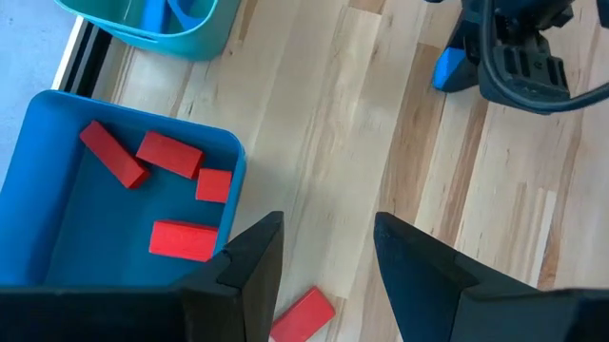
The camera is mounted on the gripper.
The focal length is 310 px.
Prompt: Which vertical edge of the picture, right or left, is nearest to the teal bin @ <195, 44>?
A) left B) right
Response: A)

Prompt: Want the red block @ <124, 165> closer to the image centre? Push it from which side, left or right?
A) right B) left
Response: B)

